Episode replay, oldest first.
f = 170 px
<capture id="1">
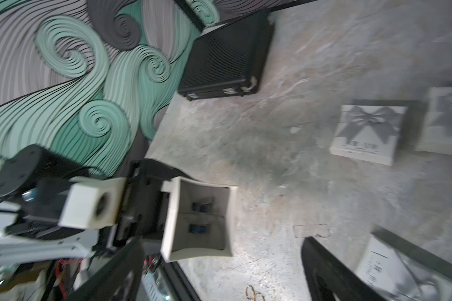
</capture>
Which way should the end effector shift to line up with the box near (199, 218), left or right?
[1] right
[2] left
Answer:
2
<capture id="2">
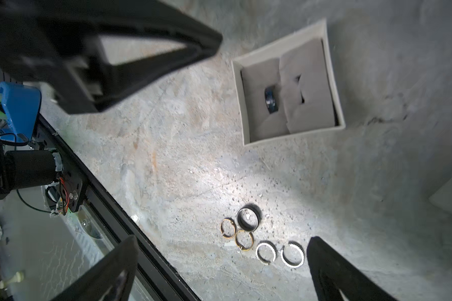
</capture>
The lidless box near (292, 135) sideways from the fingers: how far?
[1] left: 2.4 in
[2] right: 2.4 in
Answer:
2
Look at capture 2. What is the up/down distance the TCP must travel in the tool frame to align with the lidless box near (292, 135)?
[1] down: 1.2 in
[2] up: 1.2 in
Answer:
2
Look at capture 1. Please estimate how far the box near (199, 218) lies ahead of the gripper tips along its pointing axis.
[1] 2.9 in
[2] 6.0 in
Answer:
1
